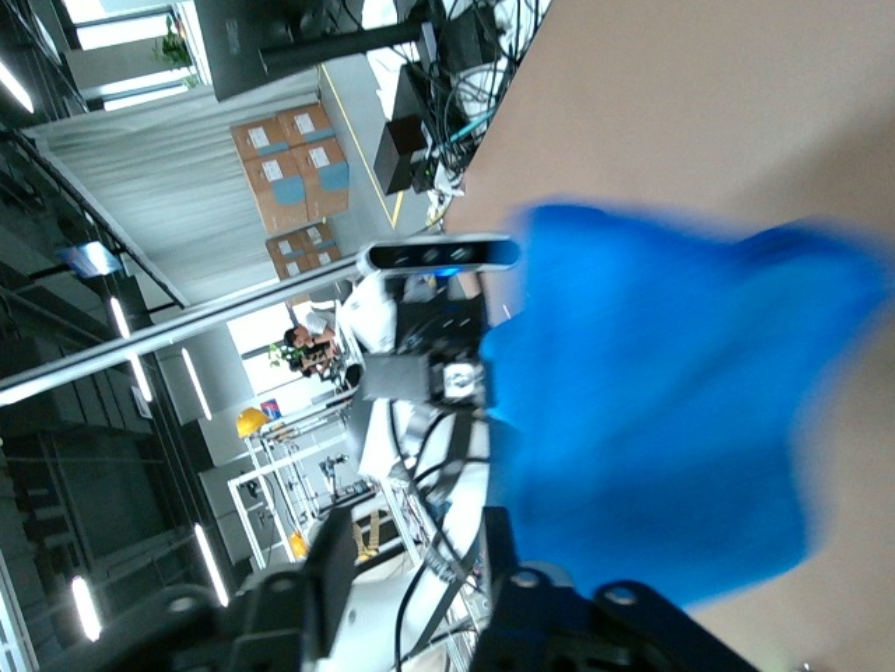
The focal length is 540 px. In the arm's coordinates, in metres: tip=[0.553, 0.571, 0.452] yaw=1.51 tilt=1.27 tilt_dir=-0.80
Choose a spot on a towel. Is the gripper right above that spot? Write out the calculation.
Towel: pixel (659, 406)
Spot straight below the gripper: (856, 322)
Offset right in the picture ≈ -0.010 m
Offset up in the picture ≈ -0.017 m
Picture right, in the arm's axes = (cos(yaw), sin(yaw)) = (cos(1.51), sin(1.51)) = (0.061, 0.998)
Picture up, in the arm's axes = (-sin(yaw), cos(yaw)) = (-0.998, 0.061)
Move = offset right × picture right + offset up × picture up = -0.010 × (0.061, 0.998) + (-0.017) × (-0.998, 0.061) = (0.016, -0.011) m
New position = tip + move = (0.553, 0.571) + (0.016, -0.011) = (0.569, 0.560) m
Length of the move = √(0.016² + (-0.011)²) = 0.019 m
Lined up (within 0.02 m)? 0.019 < 0.02, so yes
